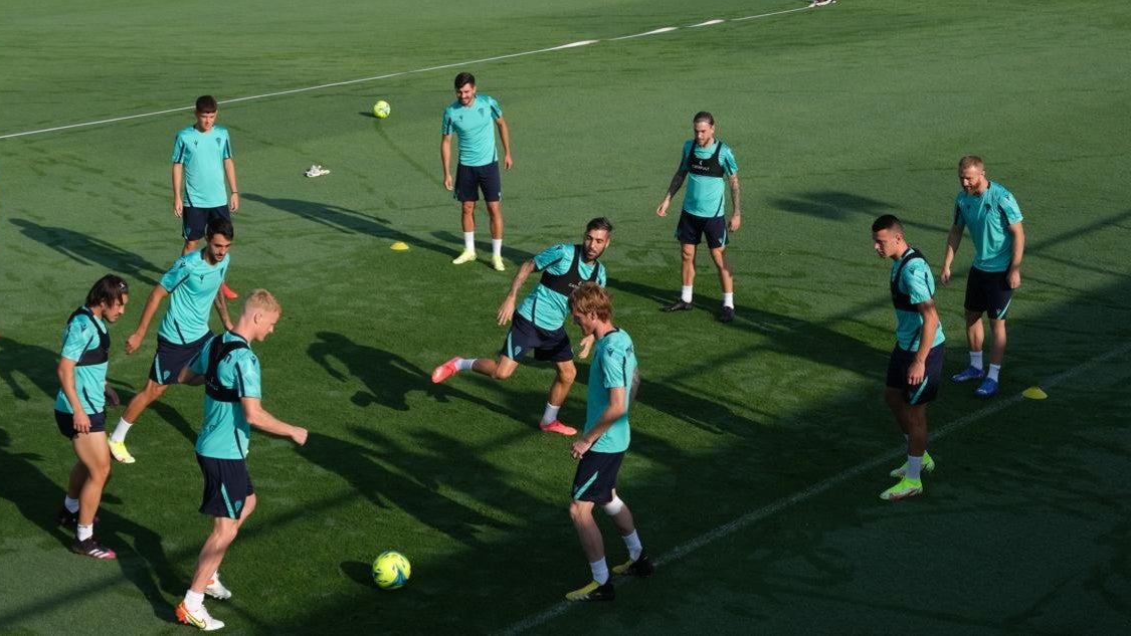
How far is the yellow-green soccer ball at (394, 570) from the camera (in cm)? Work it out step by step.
Endpoints: (371, 570), (411, 570)
Actual size ≈ 26.6 cm
Apparent size = 411 - 371 = 40 px
Focal length ≈ 1420 px
Depth = focal length × actual size / apparent size = 1420 × 26.6 / 40 = 944.3 cm
